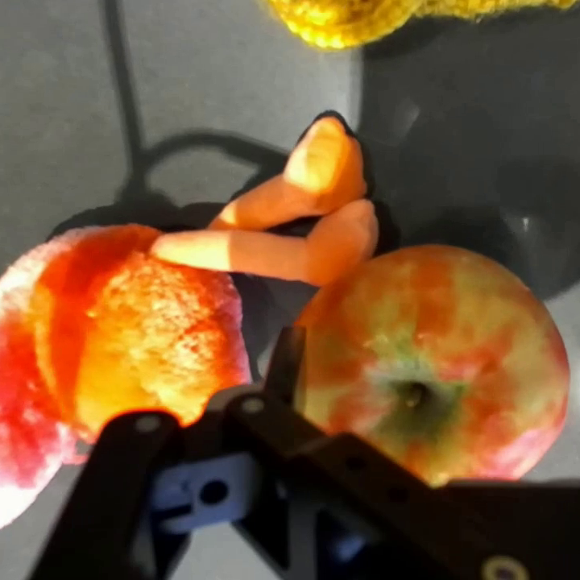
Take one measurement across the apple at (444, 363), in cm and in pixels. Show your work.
Actual size ≈ 8.2 cm
Opposite edges: (314, 297), (562, 423)
Size in the image = √((562 - 314)² + (423 - 297)²) = 278 px
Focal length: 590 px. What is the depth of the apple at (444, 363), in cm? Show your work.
Depth = focal length × actual size / size in the image = 590 × 8.2 / 278 = 17.4 cm
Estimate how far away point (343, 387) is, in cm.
16.7
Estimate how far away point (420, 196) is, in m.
0.224
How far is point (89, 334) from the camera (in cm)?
18.6
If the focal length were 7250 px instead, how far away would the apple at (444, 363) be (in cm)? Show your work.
Depth = focal length × actual size / size in the image = 7250 × 8.2 / 278 = 213.8 cm
